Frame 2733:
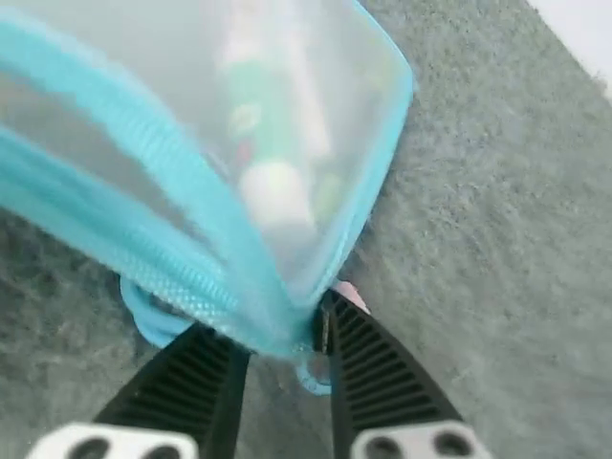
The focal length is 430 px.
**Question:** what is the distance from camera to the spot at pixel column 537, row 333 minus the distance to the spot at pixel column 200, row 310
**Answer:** With the spot at pixel column 200, row 310 set to zero depth, the spot at pixel column 537, row 333 sits at 126 mm.

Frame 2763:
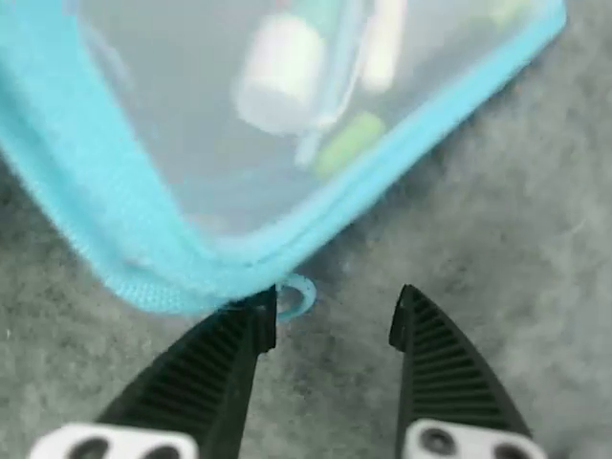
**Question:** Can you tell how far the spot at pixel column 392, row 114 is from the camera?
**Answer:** The spot at pixel column 392, row 114 has a depth from the camera of 184 mm.

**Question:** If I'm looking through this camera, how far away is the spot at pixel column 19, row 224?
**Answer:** The distance from the camera to the spot at pixel column 19, row 224 is 145 mm.

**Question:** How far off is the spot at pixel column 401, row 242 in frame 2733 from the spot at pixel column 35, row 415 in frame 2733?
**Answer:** As the crow flies, the spot at pixel column 35, row 415 in frame 2733 to the spot at pixel column 401, row 242 in frame 2733 is 169 mm.

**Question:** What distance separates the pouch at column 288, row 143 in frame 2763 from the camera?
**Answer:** The pouch at column 288, row 143 in frame 2763 has a depth from the camera of 167 mm.

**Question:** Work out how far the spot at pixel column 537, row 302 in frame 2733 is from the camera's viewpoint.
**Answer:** The image puts the spot at pixel column 537, row 302 in frame 2733 at a depth of 239 mm.

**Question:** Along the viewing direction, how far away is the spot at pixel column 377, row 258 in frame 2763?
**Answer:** Along the camera's viewing axis, the spot at pixel column 377, row 258 in frame 2763 is 168 mm out.

